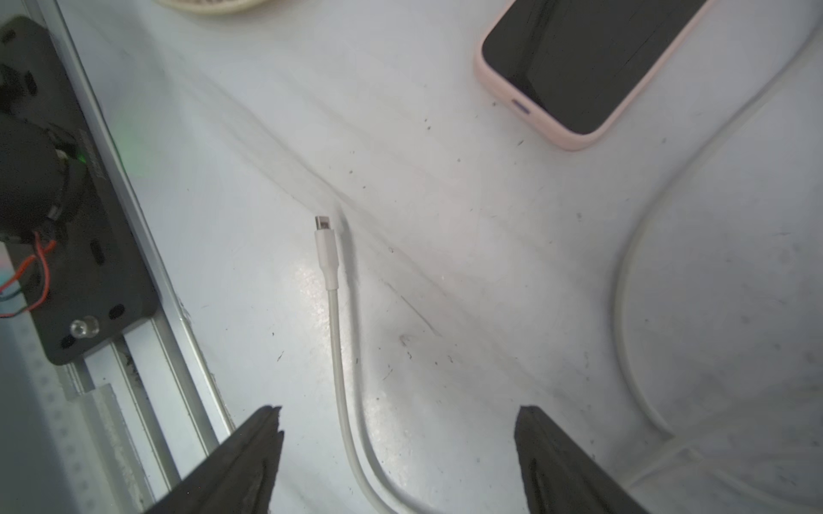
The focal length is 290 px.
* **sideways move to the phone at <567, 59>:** 8.2 cm to the right.
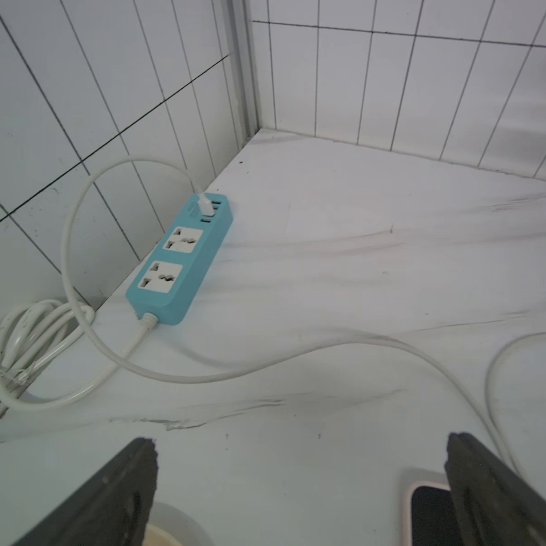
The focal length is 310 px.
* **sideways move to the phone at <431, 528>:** 9.2 cm to the right.
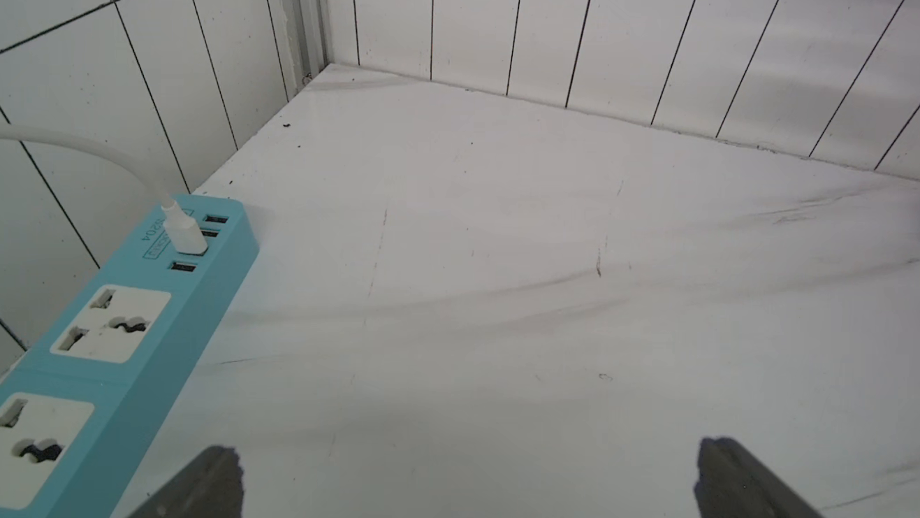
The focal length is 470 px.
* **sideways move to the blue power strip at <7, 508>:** 14.7 cm to the left.
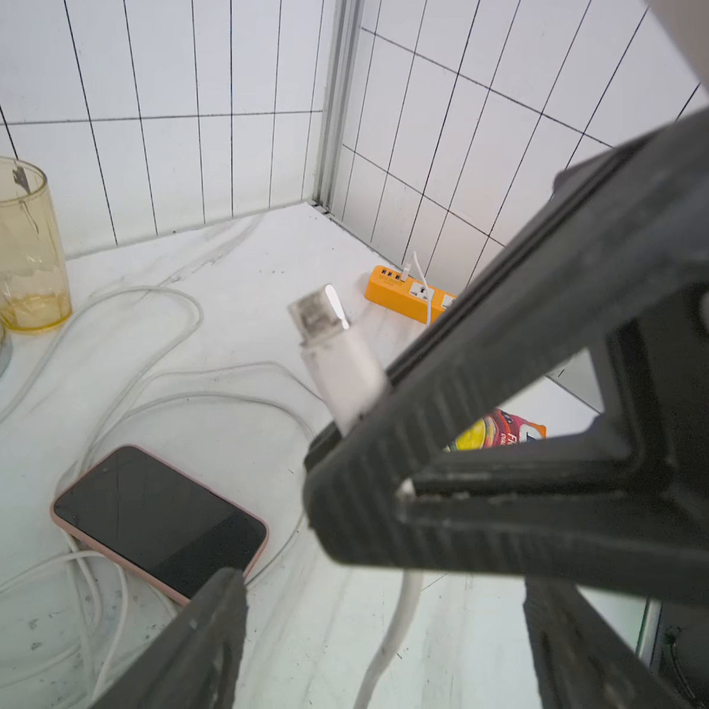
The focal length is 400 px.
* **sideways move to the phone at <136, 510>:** 17.0 cm to the left.
